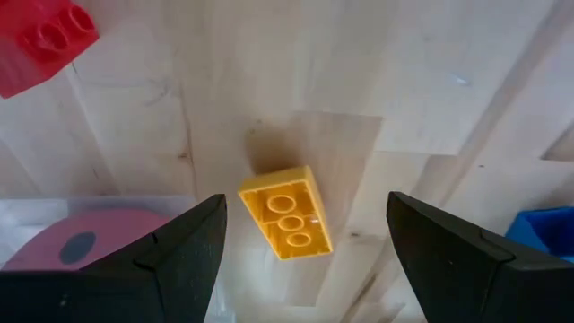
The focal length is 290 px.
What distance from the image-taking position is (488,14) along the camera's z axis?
102 millimetres

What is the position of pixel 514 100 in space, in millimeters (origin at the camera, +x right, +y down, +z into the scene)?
(99, -26, 126)

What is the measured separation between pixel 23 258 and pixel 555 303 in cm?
19.8

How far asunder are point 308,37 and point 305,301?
0.790 feet

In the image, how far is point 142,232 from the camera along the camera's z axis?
15.4 cm

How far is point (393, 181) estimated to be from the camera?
0.160 meters

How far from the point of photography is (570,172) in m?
0.156

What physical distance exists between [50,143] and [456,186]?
0.213 m

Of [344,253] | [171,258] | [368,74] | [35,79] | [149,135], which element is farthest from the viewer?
[344,253]

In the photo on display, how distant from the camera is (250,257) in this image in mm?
216

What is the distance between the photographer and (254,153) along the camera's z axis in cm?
14.6

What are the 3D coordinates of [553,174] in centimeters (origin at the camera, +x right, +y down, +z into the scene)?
(14.5, 0.8, 15.6)

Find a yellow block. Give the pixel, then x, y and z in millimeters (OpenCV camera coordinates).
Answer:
[286, 213], at (0, 26, 145)

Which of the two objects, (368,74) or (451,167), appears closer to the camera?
(368,74)

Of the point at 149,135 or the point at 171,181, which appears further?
the point at 171,181

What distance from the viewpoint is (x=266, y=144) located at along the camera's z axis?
5.60 inches

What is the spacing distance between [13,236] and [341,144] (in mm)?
222

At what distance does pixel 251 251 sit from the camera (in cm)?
20.9
